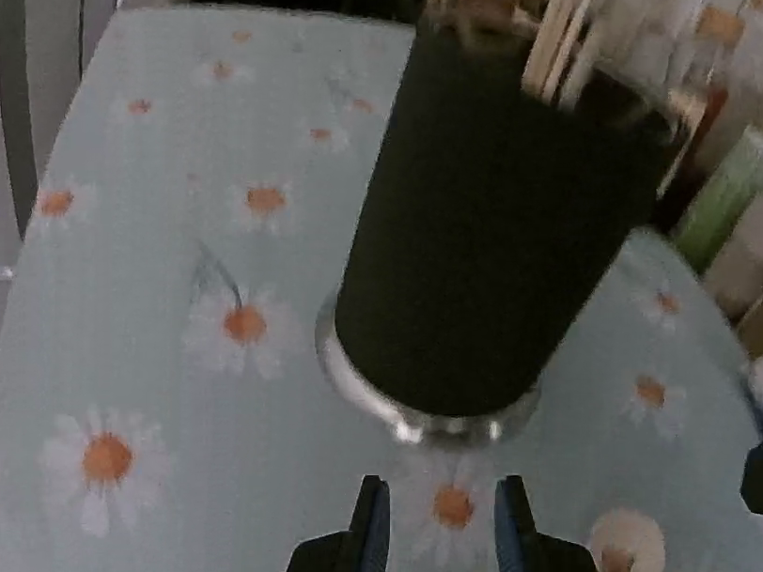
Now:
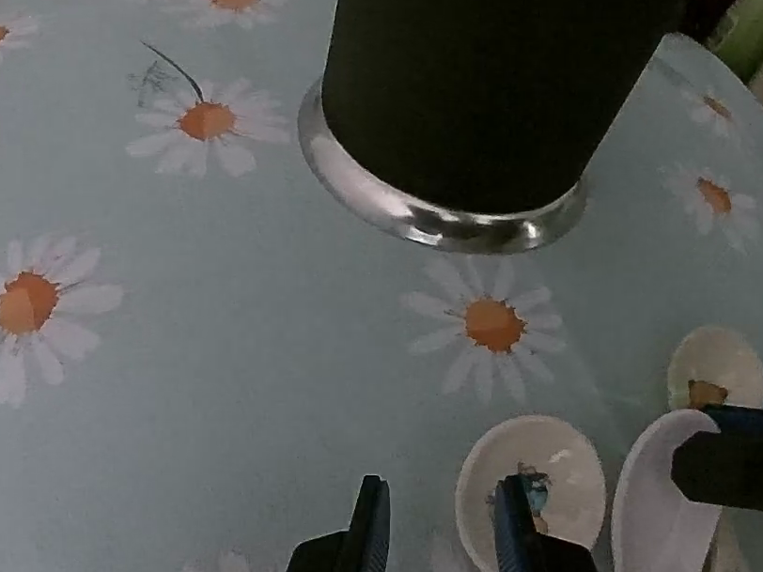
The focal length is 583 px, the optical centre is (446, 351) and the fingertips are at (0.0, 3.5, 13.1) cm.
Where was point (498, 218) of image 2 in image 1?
[464, 420]
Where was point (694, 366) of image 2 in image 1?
[605, 543]
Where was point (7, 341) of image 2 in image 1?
[93, 488]
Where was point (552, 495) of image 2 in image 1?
out of view
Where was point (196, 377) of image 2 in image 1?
[236, 532]
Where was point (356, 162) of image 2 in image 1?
[358, 371]
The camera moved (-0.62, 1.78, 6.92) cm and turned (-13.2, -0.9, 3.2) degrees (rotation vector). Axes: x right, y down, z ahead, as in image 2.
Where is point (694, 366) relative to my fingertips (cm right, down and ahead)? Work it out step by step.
Match in image 1: (605, 543)
Lens distortion: large, but it mostly cancels out here
Without the rotation = (605, 543) rotated by (13.2, 0.9, -3.2) degrees = (614, 394)
Disparity in x = 614 - 694 = -80 px
Pixels from centre = 614 - 446 = 168 px
Depth = (focal length * move right - pixels from centre * move ahead) / disparity = (583 * (-0.62) - 168 * 6.92) / (-80) = (-361.46 - 1162.56) / (-80) = -1524.02 / (-80) = 19.1 cm
Right of the camera ≈ 8.7 cm
Down from the camera ≈ 0.5 cm
Offset = (right, down, depth) - fingertips = (8.7, 0.5, 19.1) - (0.0, 3.5, 13.1) = (8.7, -3.0, 6.0) cm
If I closed now, would that point be between the fingertips? no
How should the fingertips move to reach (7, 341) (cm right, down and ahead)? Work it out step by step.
Match in image 1: (93, 488)
Lens distortion: too large to triangulate
Estimated depth ≈ 13.6 cm
Right of the camera ≈ -12.9 cm
Down from the camera ≈ -0.3 cm
Offset = (right, down, depth) - fingertips = (-12.9, -0.3, 13.6) - (0.0, 3.5, 13.1) = (-12.9, -3.8, 0.5) cm
If I closed now, would that point be between the fingertips? no
